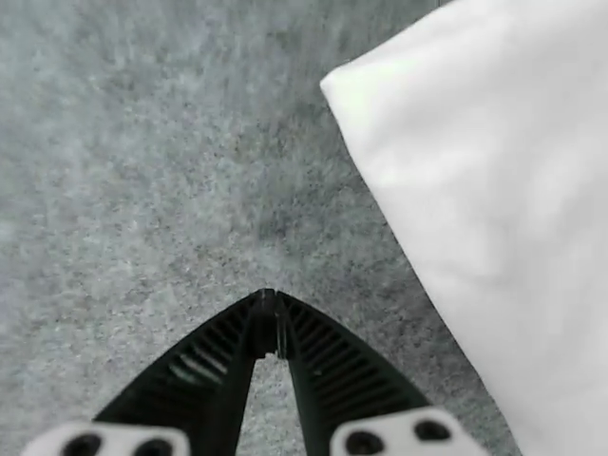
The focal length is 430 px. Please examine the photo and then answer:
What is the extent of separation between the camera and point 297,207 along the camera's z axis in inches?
5.16

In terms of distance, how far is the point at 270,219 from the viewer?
133mm

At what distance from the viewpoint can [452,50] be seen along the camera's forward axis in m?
0.11

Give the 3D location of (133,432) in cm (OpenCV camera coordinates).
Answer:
(-2.7, 3.5, 7.3)

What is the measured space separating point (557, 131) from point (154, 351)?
5.67 inches

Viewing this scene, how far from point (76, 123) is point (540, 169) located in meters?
0.13

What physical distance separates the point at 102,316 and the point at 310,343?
0.08 meters

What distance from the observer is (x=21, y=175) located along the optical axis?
12.9 cm

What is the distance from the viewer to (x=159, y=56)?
11.6 cm

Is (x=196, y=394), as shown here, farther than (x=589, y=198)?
No

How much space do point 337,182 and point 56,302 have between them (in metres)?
0.10

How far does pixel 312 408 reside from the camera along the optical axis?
0.279 feet

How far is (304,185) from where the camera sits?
0.422 feet

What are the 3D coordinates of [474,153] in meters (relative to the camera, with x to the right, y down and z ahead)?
(0.051, -0.020, 0.123)

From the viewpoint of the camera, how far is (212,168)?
0.13 m

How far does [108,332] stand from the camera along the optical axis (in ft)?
0.49

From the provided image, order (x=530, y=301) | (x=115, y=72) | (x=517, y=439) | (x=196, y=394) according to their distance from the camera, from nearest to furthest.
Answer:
(x=196, y=394) → (x=115, y=72) → (x=530, y=301) → (x=517, y=439)

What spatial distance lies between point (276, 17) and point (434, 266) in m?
0.09

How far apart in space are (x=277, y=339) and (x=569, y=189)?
3.71 inches

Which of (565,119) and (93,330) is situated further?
(93,330)

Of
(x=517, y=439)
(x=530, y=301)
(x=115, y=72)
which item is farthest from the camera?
(x=517, y=439)

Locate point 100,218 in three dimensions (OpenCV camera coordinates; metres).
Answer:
(-0.059, -0.002, 0.133)

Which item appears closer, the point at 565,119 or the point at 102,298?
the point at 565,119
